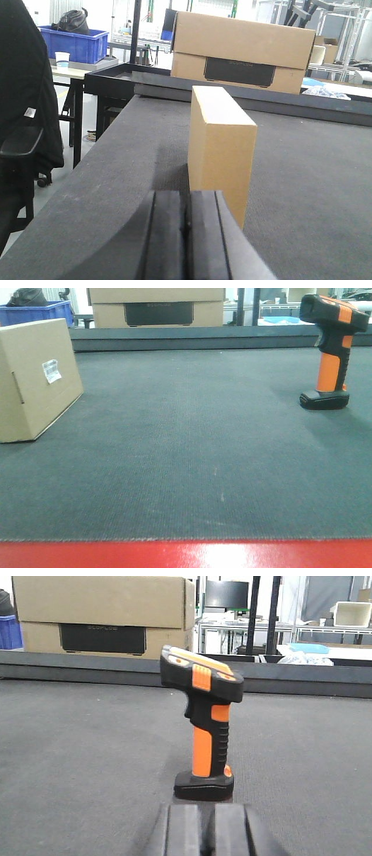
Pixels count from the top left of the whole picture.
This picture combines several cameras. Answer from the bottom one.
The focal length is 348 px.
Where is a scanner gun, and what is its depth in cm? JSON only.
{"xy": [206, 724], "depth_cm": 42.6}
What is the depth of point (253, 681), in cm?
99.7
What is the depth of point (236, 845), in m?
0.091
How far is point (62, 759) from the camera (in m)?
0.551
